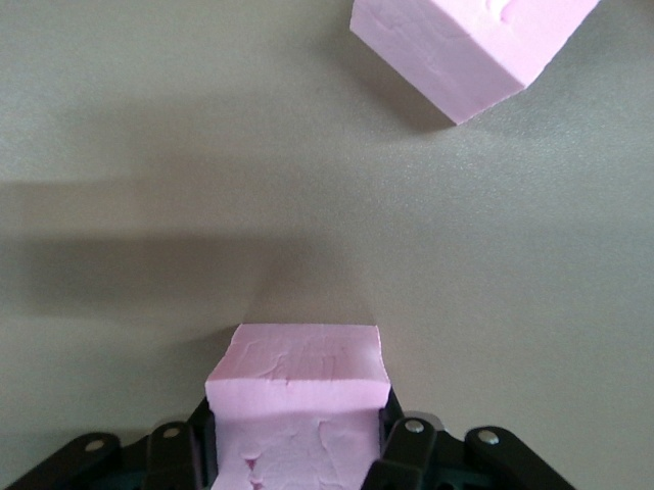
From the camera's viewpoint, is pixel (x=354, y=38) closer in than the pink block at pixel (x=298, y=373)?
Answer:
No.
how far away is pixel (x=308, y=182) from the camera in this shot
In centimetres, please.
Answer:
17 centimetres.
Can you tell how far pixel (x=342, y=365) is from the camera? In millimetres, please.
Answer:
133 millimetres.
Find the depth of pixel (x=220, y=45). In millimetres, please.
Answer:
167 millimetres.
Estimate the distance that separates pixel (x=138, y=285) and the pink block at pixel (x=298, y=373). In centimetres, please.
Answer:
10 centimetres.
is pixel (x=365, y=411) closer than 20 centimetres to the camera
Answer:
Yes.
